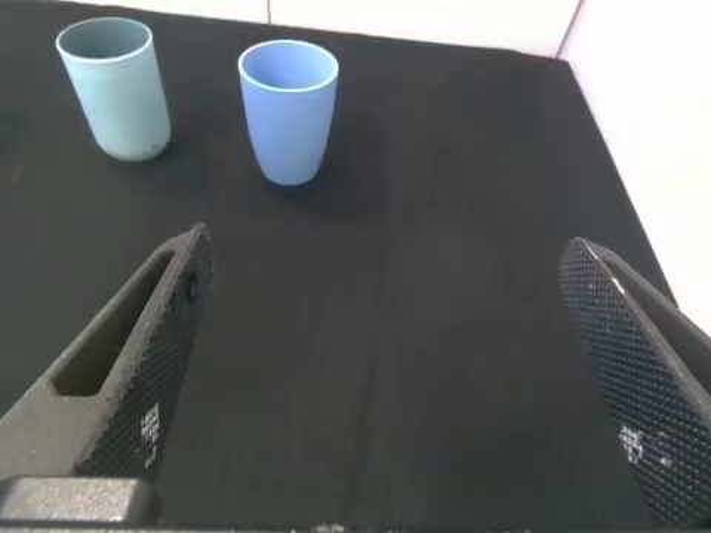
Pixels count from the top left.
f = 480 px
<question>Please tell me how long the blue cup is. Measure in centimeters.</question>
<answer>12.0 cm or so.</answer>
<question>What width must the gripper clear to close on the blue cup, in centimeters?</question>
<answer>I'd say 7.0 cm.</answer>
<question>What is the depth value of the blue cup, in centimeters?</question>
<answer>It's 36.3 cm away.</answer>
